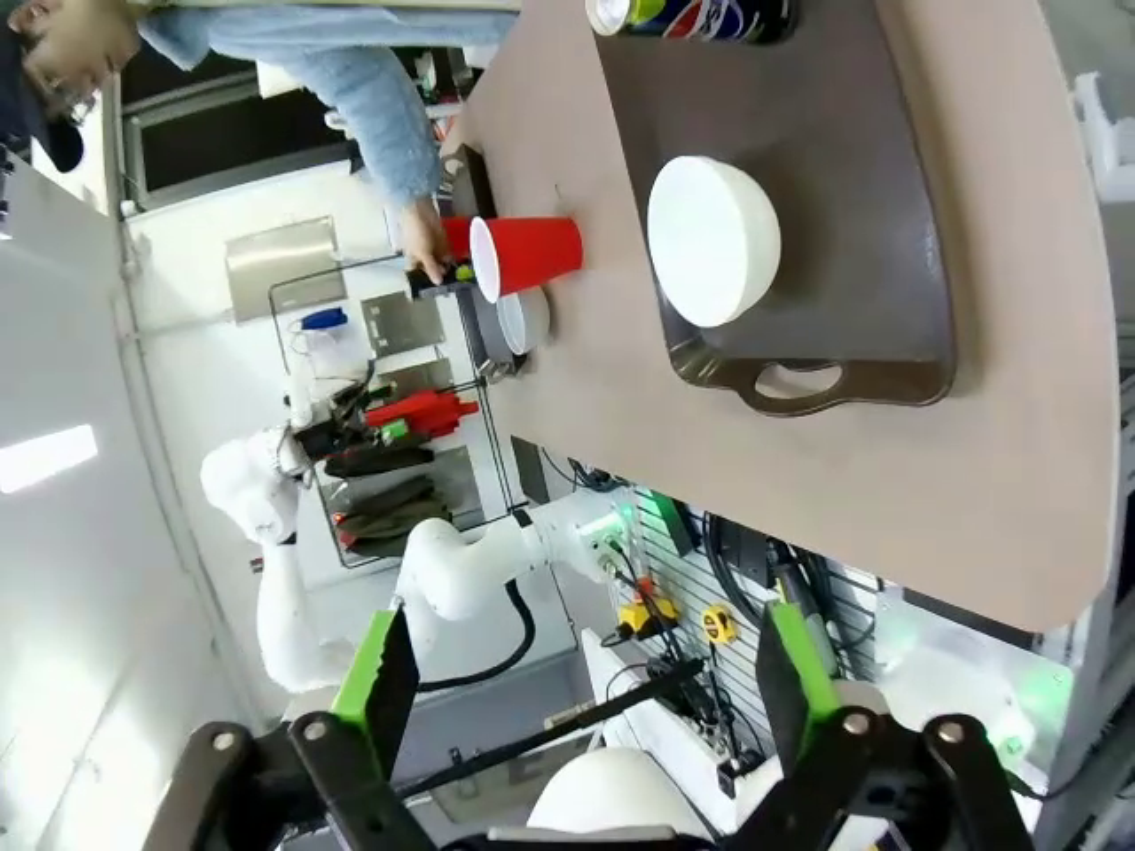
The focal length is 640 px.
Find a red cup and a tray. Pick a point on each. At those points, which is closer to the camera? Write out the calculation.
Red cup: pixel (518, 252), depth ≈ 66.3 cm
Tray: pixel (806, 114), depth ≈ 33.7 cm
Comparison: 33.7 < 66.3
Answer: tray
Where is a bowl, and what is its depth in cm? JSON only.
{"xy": [712, 217], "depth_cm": 37.2}
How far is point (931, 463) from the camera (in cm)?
33.7
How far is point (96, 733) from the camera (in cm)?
234.8
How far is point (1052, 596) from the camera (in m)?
0.269
